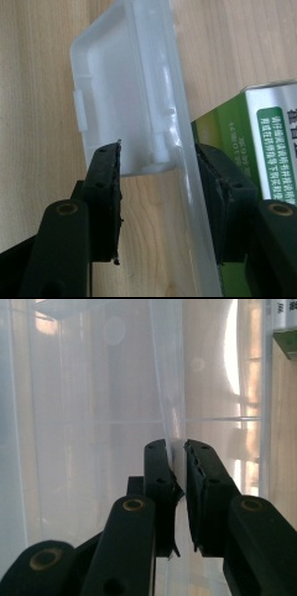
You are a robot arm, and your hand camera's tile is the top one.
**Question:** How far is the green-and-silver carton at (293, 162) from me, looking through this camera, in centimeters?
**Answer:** 9.2 centimeters

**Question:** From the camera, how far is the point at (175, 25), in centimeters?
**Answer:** 19.1 centimeters

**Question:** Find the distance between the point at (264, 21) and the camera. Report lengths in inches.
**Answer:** 7.8 inches

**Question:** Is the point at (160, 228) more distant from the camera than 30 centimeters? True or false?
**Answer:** false

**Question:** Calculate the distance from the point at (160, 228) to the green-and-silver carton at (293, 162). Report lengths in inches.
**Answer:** 4.2 inches

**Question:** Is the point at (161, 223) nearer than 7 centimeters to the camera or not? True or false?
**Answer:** false

